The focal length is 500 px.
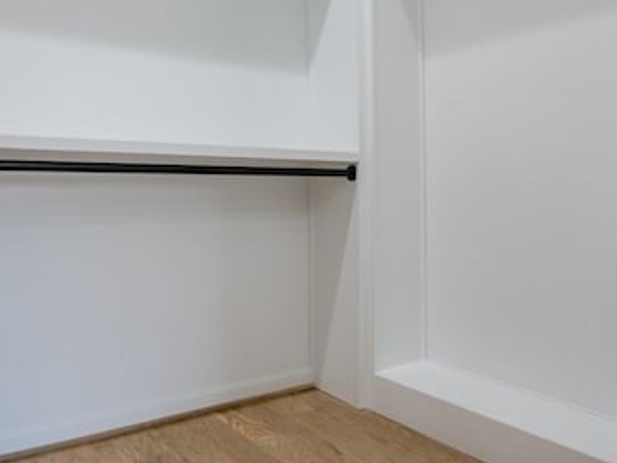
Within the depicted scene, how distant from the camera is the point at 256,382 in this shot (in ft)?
6.22

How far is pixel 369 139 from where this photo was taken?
1781 millimetres

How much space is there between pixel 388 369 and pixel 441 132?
859 millimetres

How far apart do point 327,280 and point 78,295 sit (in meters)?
0.91

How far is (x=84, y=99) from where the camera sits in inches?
56.7

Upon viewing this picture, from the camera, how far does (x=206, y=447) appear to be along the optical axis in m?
1.51

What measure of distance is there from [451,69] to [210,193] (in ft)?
3.12

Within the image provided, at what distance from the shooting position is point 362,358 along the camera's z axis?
1846 mm

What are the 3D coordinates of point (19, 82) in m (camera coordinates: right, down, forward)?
(-0.85, -0.44, 1.32)

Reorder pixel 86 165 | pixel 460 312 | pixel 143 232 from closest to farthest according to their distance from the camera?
pixel 86 165 → pixel 143 232 → pixel 460 312

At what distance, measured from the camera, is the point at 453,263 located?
1919mm

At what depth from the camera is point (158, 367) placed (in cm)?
164

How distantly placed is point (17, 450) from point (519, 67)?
1.90 meters

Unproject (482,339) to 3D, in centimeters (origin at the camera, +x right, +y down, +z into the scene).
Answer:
(56, 35, 186)

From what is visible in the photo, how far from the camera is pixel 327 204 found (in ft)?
6.38

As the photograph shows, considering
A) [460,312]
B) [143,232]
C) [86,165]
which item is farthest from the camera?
[460,312]

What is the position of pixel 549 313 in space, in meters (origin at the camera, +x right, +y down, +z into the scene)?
(0.70, 0.24, 1.70)

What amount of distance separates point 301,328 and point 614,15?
1.39 m

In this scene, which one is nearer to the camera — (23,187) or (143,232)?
(23,187)

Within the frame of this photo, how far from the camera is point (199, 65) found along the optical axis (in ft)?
5.56

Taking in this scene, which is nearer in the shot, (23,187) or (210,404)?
(23,187)

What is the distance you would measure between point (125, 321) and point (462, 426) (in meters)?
1.05
